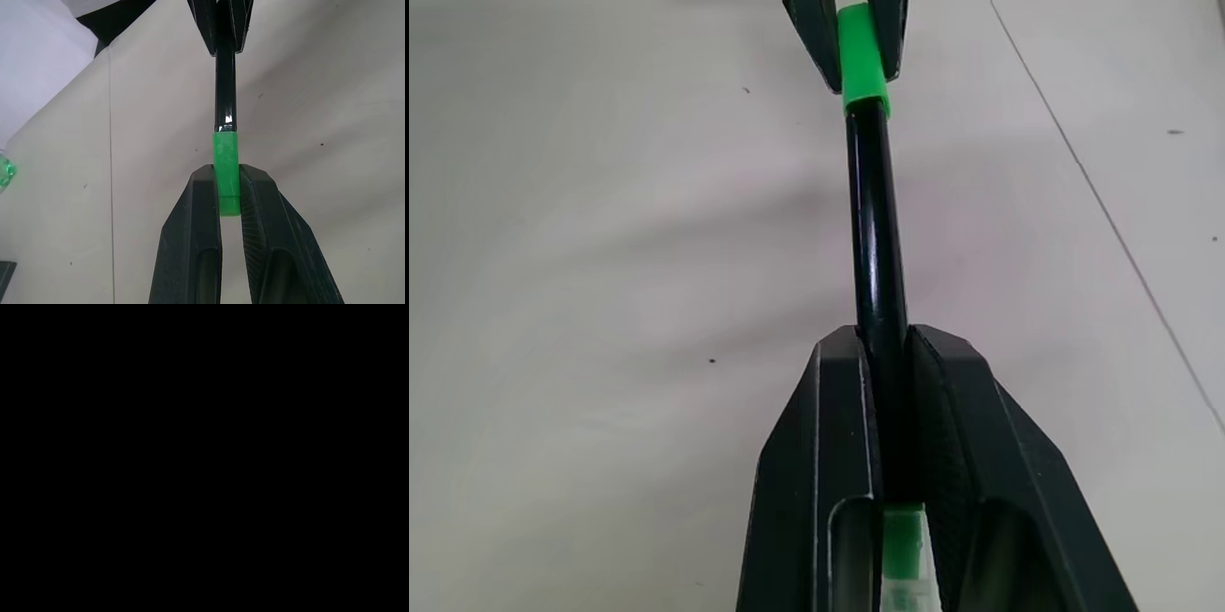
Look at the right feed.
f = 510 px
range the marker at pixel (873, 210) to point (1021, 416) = 5.1 cm.
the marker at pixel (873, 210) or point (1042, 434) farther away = The marker at pixel (873, 210).
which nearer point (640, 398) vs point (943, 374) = Point (943, 374).
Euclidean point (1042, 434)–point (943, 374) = 1.5 cm.
